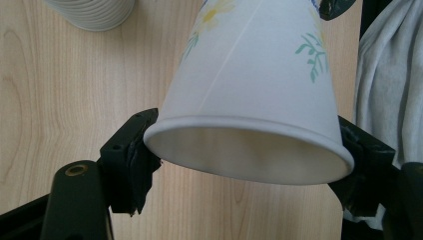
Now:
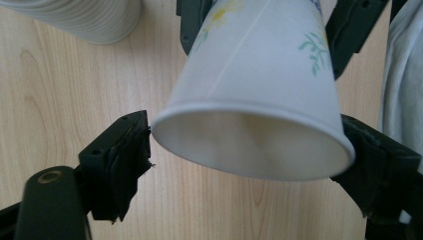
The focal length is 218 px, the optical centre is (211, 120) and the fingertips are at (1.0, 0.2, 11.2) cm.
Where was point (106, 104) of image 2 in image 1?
[90, 91]
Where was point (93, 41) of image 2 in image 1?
[83, 27]
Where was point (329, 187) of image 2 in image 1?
[308, 188]
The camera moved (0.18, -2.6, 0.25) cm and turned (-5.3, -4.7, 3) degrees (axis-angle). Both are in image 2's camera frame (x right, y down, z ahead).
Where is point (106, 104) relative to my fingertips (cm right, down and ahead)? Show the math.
Same point in image 1: (90, 91)
Lens distortion: small
Without the rotation = (90, 91) rotated by (5.3, 4.7, -3) degrees = (109, 78)
Shift in y = 78 − 104 = -26 px
Pixels from centre = 78 − 120 = -42 px
Depth = (focal length × move down − pixels from centre × move ahead) ÷ shift = (218 × (-2.6) − (-42) × 0.25) ÷ (-26) = (-566.8 − (-10.5)) ÷ (-26) = -556.3 ÷ (-26) = 21.4 cm
Right of the camera = (x − centre x) × depth ÷ focal length = (106 − 211) × 21.4 ÷ 218 = -10.3 cm
Down from the camera = (y − centre y) × depth ÷ focal length = (104 − 120) × 21.4 ÷ 218 = -1.6 cm
Offset = (right, down, depth) − fingertips = (-10.3, -1.6, 21.4) − (1.0, 0.2, 11.2) = (-11.3, -1.8, 10.2) cm
Would closing now pinch that exact spot? no
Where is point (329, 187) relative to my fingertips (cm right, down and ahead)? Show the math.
Same point in image 1: (308, 188)
Lens distortion: small
Without the rotation = (308, 188) rotated by (5.3, 4.7, -3) degrees = (331, 163)
Shift in y = 163 − 187 = -24 px
Pixels from centre = 163 − 120 = 43 px
Depth = (focal length × move down − pixels from centre × move ahead) ÷ shift = (218 × (-2.6) − 43 × 0.25) ÷ (-24) = (-566.8 − 10.75) ÷ (-24) = -577.55 ÷ (-24) = 24.1 cm
Right of the camera ≈ 13.2 cm
Down from the camera ≈ 7.5 cm
Offset = (right, down, depth) − fingertips = (13.2, 7.5, 24.1) − (1.0, 0.2, 11.2) = (12.2, 7.3, 12.9) cm
Would closing now pinch that exact spot? no
